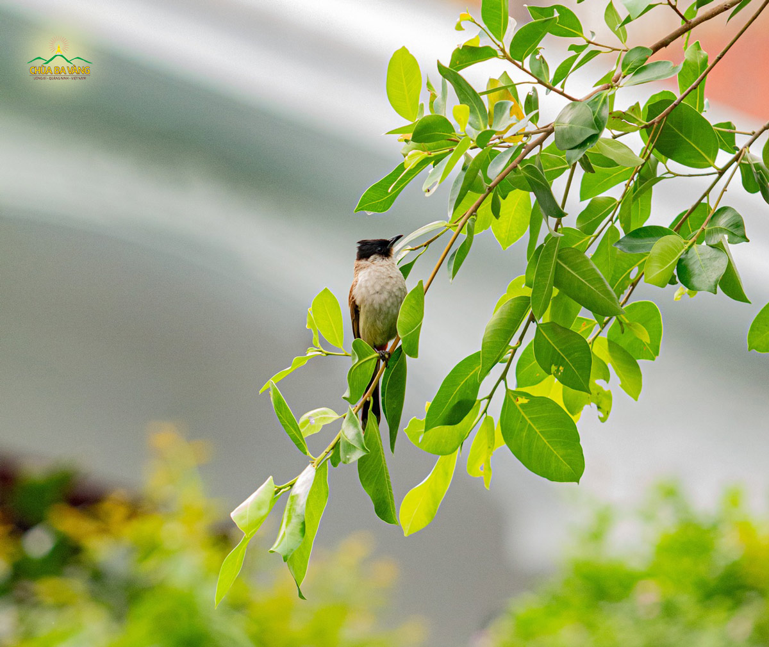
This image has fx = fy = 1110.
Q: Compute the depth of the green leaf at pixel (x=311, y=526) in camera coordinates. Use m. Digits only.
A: 1.043
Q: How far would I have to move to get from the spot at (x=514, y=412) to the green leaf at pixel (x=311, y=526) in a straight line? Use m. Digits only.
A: 0.222
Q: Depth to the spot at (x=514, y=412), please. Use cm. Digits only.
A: 106.6
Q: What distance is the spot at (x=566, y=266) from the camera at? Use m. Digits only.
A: 1.004
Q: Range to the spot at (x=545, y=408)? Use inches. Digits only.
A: 41.6
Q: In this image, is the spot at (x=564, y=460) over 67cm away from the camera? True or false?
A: true
